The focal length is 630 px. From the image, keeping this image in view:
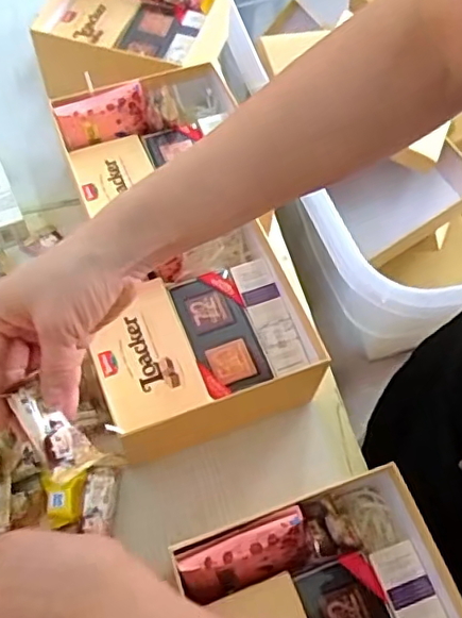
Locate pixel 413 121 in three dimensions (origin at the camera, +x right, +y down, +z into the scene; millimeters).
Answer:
(100, -103, 347)

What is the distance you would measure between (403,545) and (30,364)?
0.283m

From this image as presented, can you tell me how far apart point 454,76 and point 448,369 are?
339 mm

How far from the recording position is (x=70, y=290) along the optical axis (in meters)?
0.352

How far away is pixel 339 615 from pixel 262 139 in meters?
0.313

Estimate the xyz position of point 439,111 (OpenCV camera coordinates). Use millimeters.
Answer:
(114, -108, 347)

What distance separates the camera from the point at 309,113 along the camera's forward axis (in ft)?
1.117

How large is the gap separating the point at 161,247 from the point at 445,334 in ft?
1.235

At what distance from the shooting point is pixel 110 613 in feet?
1.089

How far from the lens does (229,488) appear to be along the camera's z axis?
52.4 cm

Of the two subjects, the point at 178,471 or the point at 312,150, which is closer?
the point at 312,150

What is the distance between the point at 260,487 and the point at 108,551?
175mm

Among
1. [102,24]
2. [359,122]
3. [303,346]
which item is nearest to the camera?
[359,122]

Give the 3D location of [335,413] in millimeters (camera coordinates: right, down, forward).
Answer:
(89, 89, 541)

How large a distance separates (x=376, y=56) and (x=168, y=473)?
1.178ft

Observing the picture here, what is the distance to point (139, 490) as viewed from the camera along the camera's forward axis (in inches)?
20.42

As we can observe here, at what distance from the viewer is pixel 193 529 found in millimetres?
507

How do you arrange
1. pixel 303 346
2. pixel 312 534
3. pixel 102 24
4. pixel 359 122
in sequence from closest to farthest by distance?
1. pixel 359 122
2. pixel 312 534
3. pixel 303 346
4. pixel 102 24

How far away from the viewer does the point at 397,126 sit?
1.135 ft

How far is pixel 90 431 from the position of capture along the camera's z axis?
0.511 meters

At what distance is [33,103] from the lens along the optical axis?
734 mm

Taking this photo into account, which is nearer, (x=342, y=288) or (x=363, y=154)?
(x=363, y=154)

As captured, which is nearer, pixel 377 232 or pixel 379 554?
pixel 379 554
